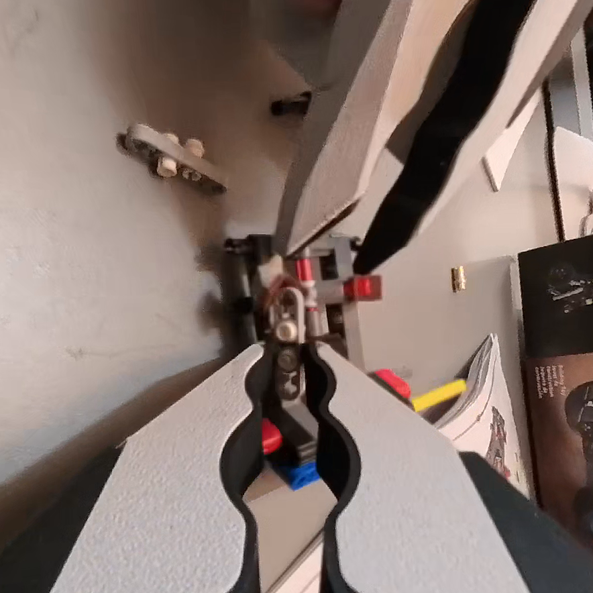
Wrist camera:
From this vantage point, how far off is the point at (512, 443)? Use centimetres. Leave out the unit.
28.2
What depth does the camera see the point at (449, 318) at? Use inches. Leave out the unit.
10.8
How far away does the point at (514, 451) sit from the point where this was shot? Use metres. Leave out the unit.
0.285
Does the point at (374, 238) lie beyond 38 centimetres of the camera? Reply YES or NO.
NO
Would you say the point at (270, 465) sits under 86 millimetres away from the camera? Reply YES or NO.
NO
